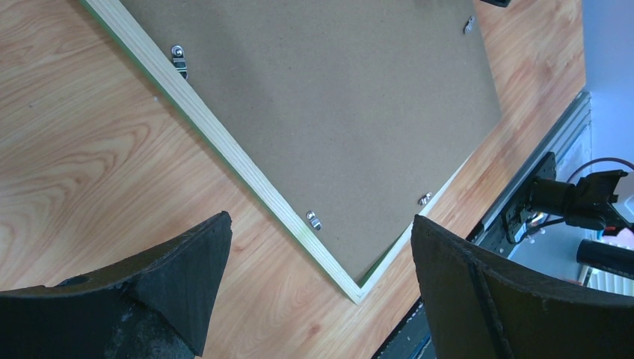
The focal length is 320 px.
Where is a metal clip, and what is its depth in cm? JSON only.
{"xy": [177, 50], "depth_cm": 22.3}
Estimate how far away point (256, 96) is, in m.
0.26
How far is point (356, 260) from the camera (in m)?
0.36
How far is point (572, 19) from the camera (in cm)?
59.9
